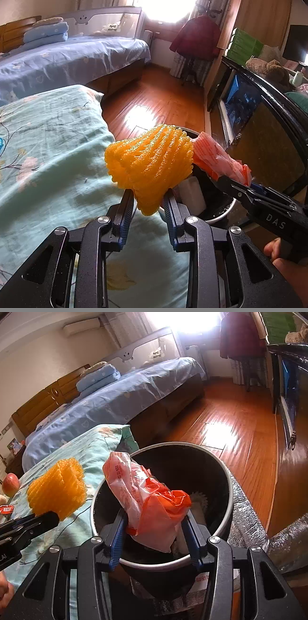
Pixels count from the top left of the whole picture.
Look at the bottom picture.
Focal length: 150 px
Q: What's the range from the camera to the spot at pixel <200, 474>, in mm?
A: Its depth is about 246 millimetres.
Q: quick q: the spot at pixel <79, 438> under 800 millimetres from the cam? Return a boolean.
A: true
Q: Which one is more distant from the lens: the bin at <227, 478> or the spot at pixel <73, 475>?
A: The bin at <227, 478>, I'd say.
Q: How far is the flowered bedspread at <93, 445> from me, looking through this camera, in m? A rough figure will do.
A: The depth is 0.32 metres.
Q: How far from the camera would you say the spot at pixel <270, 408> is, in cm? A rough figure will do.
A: The depth is 101 centimetres.
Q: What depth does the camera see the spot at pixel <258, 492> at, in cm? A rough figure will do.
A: Its depth is about 56 centimetres.
